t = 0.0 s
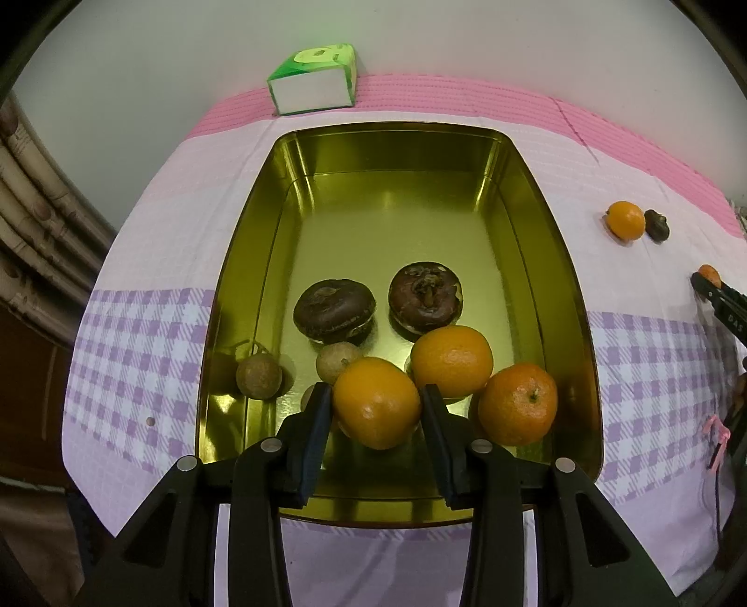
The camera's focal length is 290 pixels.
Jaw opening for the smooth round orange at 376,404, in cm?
approx. 3.7 cm
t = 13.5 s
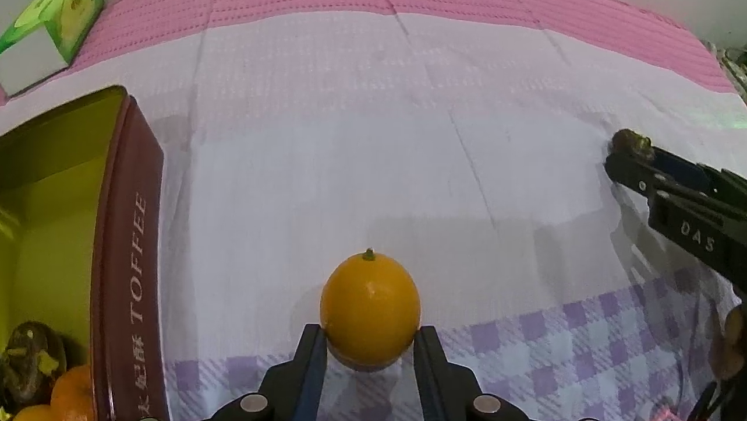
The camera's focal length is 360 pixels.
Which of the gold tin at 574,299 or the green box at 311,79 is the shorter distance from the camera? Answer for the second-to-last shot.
the gold tin
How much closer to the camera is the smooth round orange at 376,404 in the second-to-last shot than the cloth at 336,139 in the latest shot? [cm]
8.2 cm
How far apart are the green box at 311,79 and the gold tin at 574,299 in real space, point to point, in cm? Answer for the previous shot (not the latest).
approx. 33.2 cm
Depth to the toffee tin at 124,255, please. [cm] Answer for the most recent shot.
approx. 11.5 cm
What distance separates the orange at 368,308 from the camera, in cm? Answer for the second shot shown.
approx. 10.6 cm
